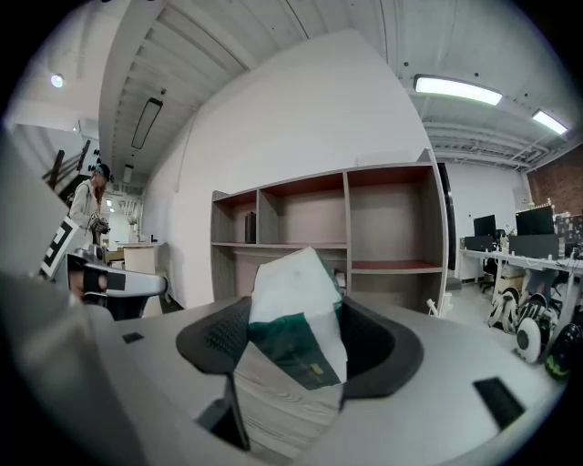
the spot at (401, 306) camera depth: 37.5cm
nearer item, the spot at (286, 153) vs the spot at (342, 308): The spot at (342, 308)
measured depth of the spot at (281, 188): 49.5cm
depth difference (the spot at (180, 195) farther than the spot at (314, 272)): 102.5cm
